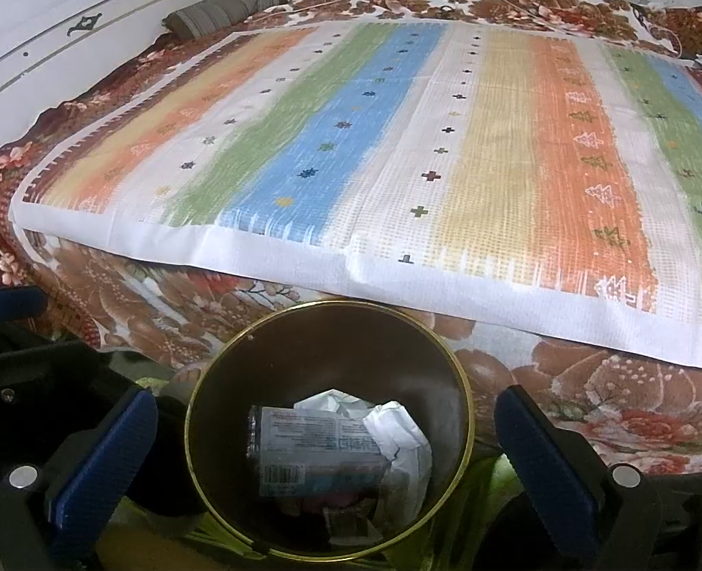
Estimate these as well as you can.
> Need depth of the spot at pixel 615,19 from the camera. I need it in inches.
32.0 inches
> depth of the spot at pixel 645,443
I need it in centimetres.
39.3 centimetres
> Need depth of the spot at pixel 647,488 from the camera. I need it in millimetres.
65 millimetres
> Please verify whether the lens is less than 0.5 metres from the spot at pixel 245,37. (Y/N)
N
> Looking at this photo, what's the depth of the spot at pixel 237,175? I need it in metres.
0.484 metres
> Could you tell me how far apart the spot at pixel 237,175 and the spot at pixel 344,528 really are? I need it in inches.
17.3 inches
